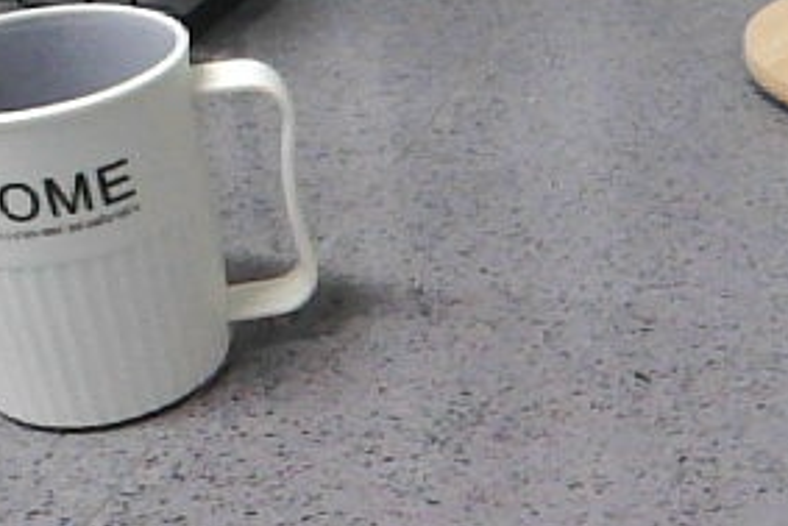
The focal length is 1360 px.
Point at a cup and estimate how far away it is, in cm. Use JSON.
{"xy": [37, 129], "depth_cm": 31.9}
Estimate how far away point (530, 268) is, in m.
0.43
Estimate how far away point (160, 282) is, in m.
0.35
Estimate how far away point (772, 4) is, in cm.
60.4
